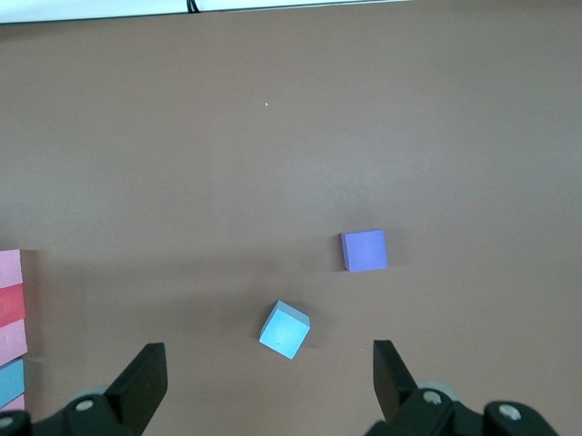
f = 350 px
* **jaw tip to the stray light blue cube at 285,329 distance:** 0.400 meters
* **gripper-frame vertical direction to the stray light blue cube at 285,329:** down
